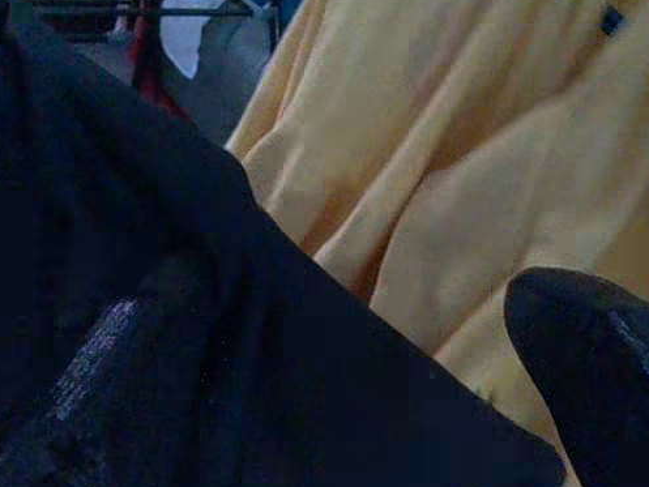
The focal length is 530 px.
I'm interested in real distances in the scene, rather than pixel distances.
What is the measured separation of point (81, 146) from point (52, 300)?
0.099 ft

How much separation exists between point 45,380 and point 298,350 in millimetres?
55

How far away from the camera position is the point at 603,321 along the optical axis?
7.4cm

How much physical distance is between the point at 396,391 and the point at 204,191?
0.057 meters

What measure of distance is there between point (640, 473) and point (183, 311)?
67 millimetres

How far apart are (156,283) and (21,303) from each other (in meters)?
0.036

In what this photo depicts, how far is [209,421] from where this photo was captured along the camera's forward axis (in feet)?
0.334

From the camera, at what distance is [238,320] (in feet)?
0.346

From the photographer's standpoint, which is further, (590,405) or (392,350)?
(392,350)

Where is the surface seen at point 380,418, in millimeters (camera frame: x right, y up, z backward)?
(11, -36, -109)

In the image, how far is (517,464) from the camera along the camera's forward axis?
4.02 inches

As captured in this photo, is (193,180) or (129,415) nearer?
(129,415)

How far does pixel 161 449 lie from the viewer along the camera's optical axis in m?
0.074

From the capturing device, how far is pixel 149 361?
0.233ft

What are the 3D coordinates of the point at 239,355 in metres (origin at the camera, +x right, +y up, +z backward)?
(-0.017, -0.022, -0.105)

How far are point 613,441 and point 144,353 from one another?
6.6cm

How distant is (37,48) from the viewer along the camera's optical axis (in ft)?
0.332

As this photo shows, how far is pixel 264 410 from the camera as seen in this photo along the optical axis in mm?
107

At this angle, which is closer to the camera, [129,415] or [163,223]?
[129,415]

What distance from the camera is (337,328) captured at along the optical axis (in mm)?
113

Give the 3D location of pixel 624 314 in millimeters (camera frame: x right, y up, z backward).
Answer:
(42, -10, -73)
